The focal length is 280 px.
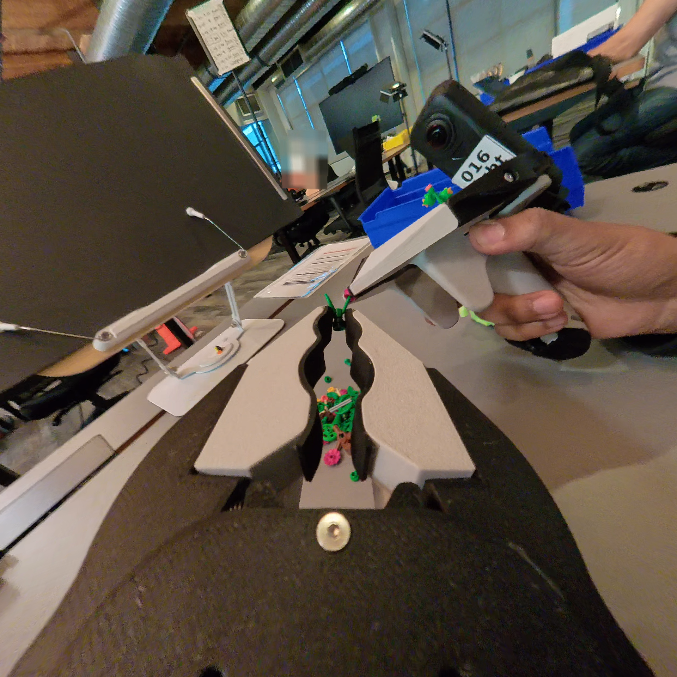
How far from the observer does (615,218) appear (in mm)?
363

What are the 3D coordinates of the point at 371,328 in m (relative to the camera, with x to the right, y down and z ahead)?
(0.013, -0.004, 0.116)

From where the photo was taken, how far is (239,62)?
186.0 cm

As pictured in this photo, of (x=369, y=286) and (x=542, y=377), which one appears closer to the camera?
(x=369, y=286)

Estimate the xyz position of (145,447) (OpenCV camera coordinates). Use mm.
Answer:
(-246, 140, 363)

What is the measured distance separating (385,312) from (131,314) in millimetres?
313

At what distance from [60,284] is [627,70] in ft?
5.866

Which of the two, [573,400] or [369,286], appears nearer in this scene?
[369,286]

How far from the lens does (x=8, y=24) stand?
279.2 centimetres

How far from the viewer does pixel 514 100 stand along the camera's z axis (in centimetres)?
120.1

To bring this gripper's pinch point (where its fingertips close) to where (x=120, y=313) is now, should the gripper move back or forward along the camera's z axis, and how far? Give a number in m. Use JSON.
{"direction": "forward", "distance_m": 0.179}

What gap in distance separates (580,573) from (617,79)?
1674 millimetres

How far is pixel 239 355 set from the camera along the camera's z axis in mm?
469

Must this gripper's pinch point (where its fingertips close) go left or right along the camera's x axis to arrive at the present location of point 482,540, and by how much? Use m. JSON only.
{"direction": "right", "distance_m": 0.025}

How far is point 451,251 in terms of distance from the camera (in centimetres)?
15.4

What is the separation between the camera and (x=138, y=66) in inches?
15.31

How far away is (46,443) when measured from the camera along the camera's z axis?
7.431ft

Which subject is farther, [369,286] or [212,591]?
[369,286]

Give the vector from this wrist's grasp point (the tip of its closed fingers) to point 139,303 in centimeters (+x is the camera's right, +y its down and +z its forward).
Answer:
(-24.0, -2.8, 19.0)

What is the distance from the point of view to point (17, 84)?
1.056 ft

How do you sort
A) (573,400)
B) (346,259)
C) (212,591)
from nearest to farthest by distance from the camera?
(212,591)
(573,400)
(346,259)

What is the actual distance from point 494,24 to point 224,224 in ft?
23.301

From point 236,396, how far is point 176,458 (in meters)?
0.022

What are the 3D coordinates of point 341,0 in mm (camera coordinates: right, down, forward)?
(57, -5727, 4818)

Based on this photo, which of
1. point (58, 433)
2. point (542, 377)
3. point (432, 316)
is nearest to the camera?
point (432, 316)

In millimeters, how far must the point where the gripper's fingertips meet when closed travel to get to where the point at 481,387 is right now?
159

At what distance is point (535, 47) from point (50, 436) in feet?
26.768
